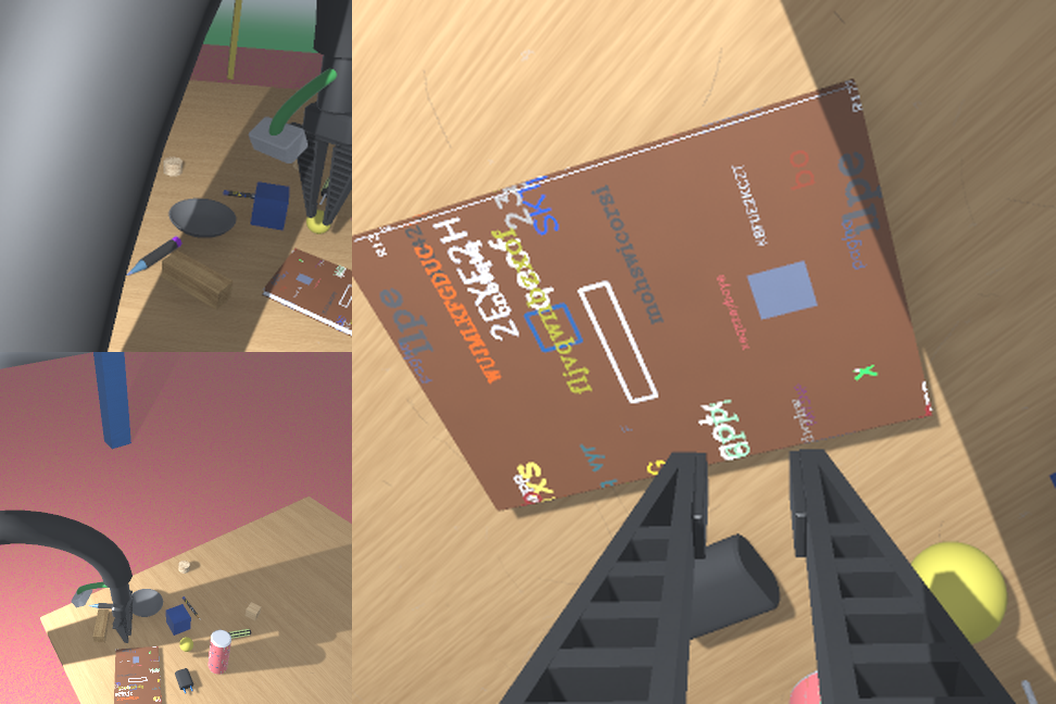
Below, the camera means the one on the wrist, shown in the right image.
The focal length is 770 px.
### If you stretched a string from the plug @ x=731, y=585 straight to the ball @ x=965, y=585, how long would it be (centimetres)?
9.2 cm

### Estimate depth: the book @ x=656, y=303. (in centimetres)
26.0 cm

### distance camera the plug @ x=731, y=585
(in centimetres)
31.1 cm

